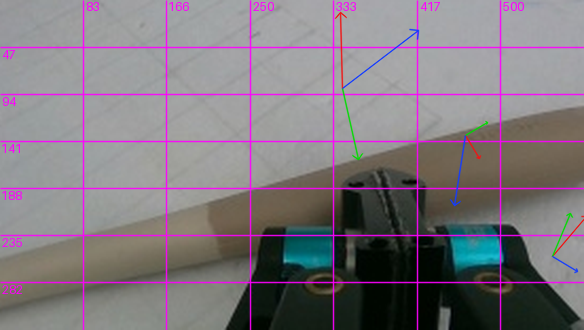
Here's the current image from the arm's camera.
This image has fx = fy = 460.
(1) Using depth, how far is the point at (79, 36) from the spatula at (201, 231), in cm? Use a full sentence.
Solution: The distance from the point at (79, 36) to the spatula at (201, 231) is 11.8 cm.
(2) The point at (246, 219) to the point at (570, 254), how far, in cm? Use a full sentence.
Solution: The distance separating the point at (246, 219) and the point at (570, 254) is roughly 7.9 cm.
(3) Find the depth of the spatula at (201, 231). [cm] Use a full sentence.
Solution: The range from the camera to the spatula at (201, 231) is 9.9 cm.
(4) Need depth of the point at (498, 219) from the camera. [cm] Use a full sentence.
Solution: Relative to the camera, the point at (498, 219) sits at a depth of 10.2 cm.
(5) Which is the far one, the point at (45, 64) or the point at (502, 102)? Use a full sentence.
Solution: Of the two, the point at (45, 64) and the point at (502, 102), the farther is the point at (45, 64).
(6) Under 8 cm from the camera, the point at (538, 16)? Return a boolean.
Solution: false
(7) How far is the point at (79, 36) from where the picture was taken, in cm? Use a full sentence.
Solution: The depth of the point at (79, 36) is 18.1 cm.
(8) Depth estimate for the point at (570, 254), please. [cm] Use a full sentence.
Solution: The point at (570, 254) is at a depth of 10.6 cm.
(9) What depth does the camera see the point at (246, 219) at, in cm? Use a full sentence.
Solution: The camera is separated from the point at (246, 219) by 10.0 cm.
